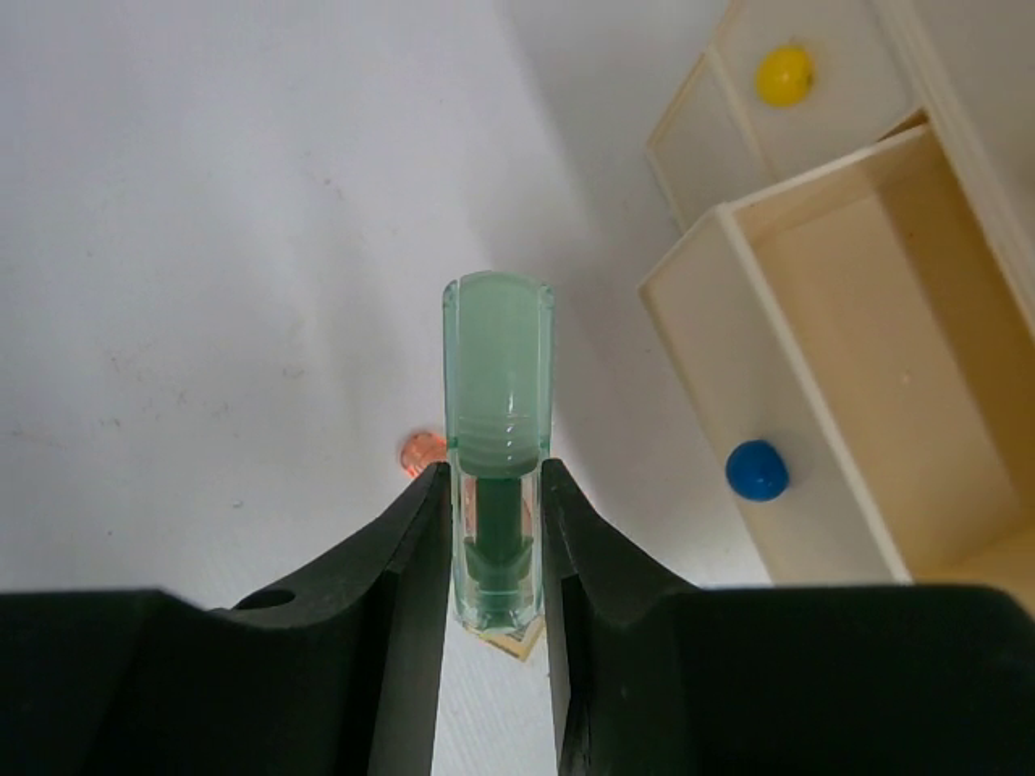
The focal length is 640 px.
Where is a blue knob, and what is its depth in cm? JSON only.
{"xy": [756, 469], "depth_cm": 19.2}
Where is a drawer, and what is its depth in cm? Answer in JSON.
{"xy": [720, 141], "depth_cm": 26.8}
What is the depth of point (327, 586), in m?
0.08
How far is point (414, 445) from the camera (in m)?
0.30
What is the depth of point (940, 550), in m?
0.23
